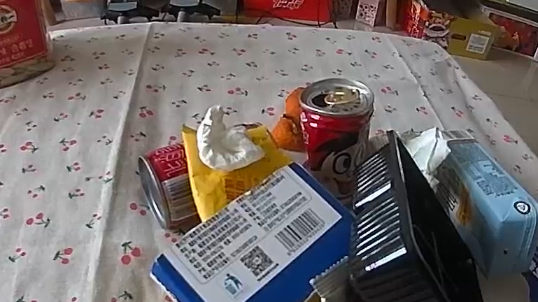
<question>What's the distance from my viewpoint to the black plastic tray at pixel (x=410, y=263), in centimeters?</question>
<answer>14.9 centimeters</answer>
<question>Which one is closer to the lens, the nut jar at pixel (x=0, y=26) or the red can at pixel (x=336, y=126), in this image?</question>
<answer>the red can</answer>
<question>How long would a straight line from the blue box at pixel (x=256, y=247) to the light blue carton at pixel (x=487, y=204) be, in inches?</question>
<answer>5.5 inches</answer>
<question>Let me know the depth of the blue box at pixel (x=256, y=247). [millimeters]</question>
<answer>191 millimeters</answer>
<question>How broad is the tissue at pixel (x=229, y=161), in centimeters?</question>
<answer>3.4 centimeters</answer>
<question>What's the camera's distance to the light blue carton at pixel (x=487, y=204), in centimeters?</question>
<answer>22.8 centimeters</answer>
